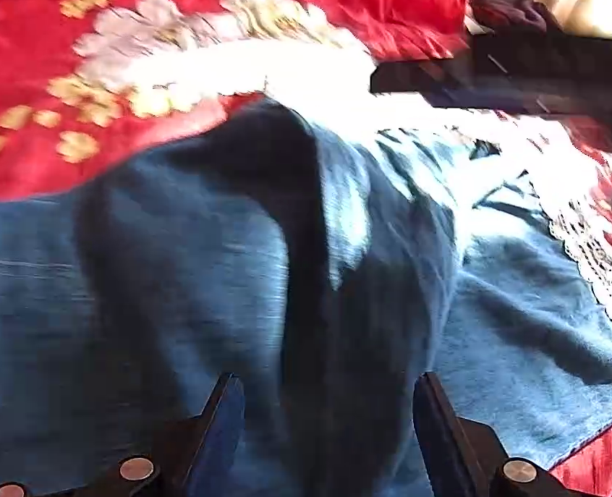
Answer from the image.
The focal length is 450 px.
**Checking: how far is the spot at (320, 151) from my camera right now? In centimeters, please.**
That's 19 cm.

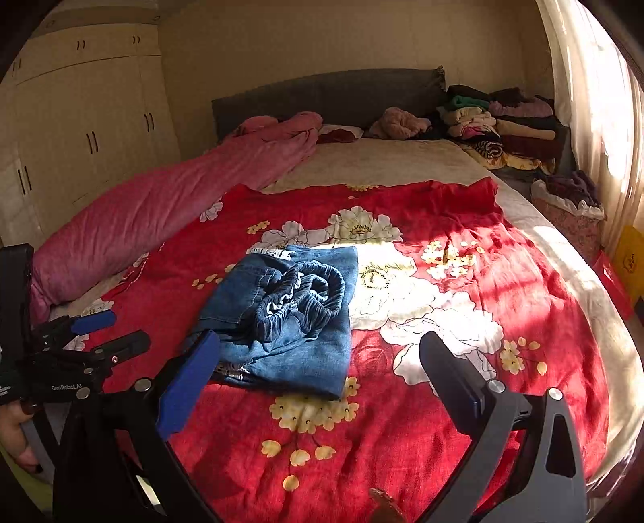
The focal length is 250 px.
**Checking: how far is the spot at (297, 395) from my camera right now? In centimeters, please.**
That's 22 cm.

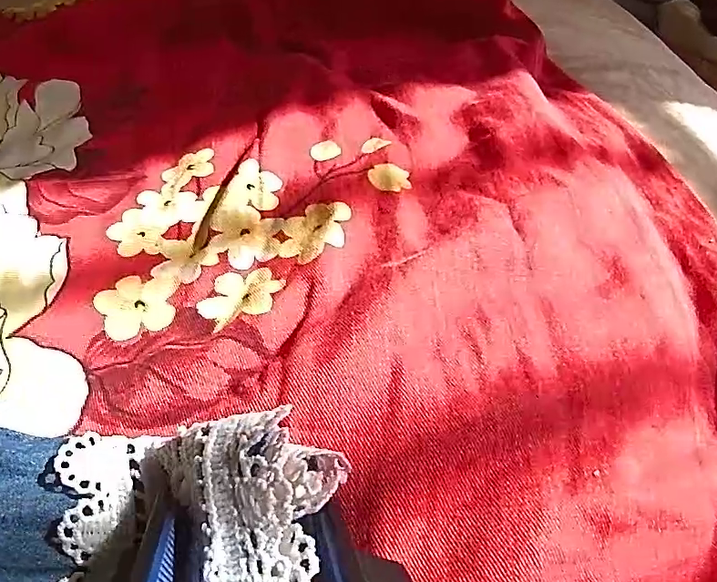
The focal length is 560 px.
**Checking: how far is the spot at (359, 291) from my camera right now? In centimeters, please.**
That's 17 cm.

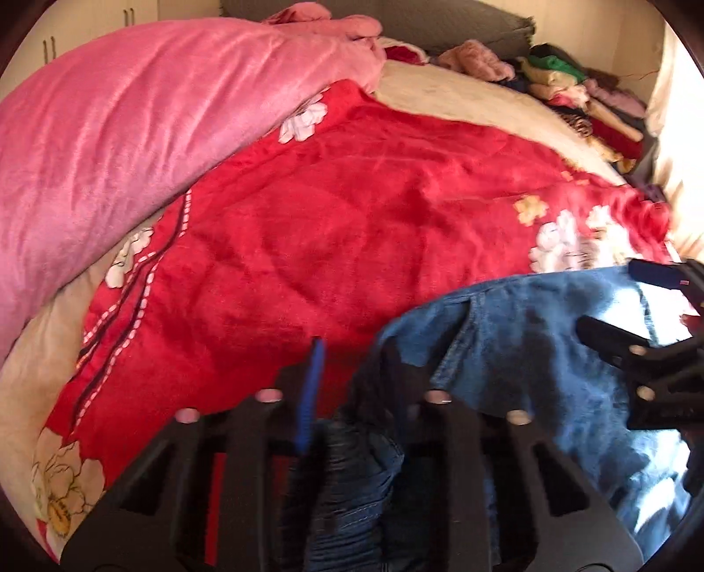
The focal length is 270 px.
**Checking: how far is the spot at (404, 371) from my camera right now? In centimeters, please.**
That's 9 cm.

